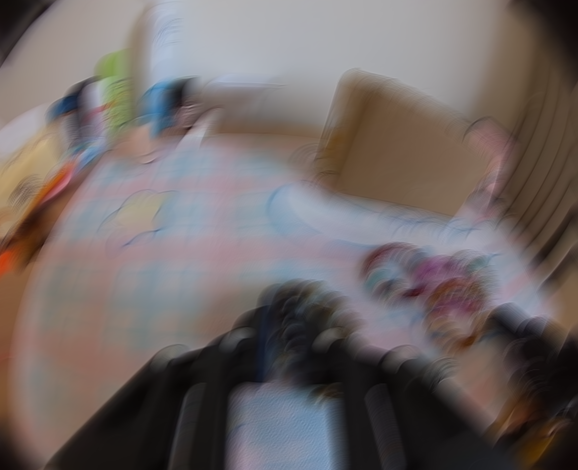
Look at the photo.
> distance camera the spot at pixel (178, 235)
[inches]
6.1 in
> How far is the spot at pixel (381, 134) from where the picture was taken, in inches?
6.2 in
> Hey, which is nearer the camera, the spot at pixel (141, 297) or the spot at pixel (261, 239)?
the spot at pixel (141, 297)
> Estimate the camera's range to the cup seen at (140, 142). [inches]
7.2 in
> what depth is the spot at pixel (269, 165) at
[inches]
9.3 in
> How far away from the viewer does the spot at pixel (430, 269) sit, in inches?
6.5 in
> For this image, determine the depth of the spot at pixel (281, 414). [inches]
3.6 in
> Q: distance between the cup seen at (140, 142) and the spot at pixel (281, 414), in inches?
10.4 in
